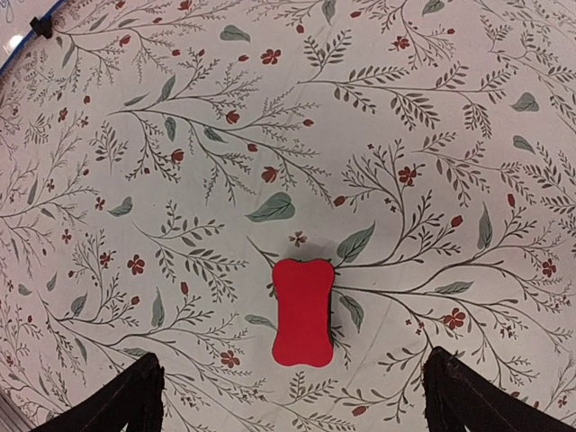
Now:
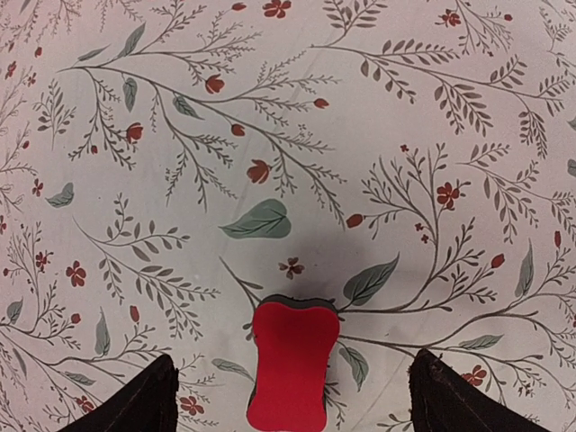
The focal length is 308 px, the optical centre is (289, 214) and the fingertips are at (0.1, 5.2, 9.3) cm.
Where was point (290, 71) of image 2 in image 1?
[284, 102]
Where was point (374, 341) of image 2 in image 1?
[365, 289]
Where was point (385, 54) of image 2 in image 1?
[351, 80]
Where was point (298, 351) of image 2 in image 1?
[305, 294]
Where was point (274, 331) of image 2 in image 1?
[287, 281]
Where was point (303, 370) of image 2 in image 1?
[311, 312]
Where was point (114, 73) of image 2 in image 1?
[156, 114]
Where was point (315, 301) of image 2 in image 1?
[316, 260]
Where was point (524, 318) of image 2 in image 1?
[490, 266]
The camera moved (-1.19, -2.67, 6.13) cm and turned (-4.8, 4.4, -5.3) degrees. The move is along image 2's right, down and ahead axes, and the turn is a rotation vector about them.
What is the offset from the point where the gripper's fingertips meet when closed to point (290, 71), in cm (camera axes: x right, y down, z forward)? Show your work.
In image 1: (284, 102)
Lens distortion: small
Without the rotation = (284, 102) rotated by (4.8, -4.4, 5.3) degrees = (272, 70)
Shift in x = 272 - 290 = -18 px
Pixels from centre = 272 - 289 = -17 px
Depth = (focal length * move right - pixels from centre * move ahead) / shift = (308 * (-1.19) - (-17) * 6.13) / (-18) = (-366.52 - (-104.21)) / (-18) = -262.31 / (-18) = 14.6 cm
Right of the camera ≈ 0.0 cm
Down from the camera ≈ -7.3 cm
Offset = (right, down, depth) - fingertips = (0.0, -7.3, 14.6) - (0.1, 5.2, 9.3) = (-0.1, -12.5, 5.3) cm
Between the fingers? no
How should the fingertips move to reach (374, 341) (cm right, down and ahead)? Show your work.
In image 1: (365, 289)
Lens distortion: too large to triangulate
Estimated depth ≈ 14.2 cm
Right of the camera ≈ 4.3 cm
Down from the camera ≈ 6.4 cm
Offset = (right, down, depth) - fingertips = (4.3, 6.4, 14.2) - (0.1, 5.2, 9.3) = (4.2, 1.2, 4.9) cm
Between the fingers? no
